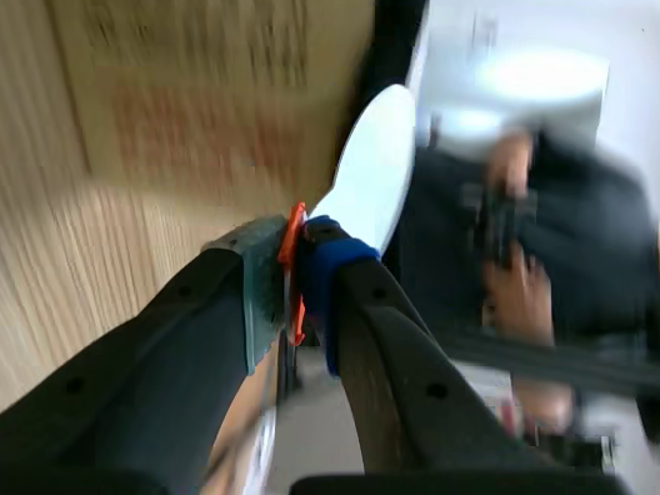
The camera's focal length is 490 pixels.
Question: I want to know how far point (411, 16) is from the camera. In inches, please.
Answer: around 5.6 in

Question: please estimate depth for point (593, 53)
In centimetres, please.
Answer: around 241.7 cm

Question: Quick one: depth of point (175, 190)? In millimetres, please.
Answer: around 194 mm

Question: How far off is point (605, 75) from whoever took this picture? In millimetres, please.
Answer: around 2446 mm

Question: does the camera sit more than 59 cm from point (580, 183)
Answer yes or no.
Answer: yes

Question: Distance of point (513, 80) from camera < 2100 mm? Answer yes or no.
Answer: no

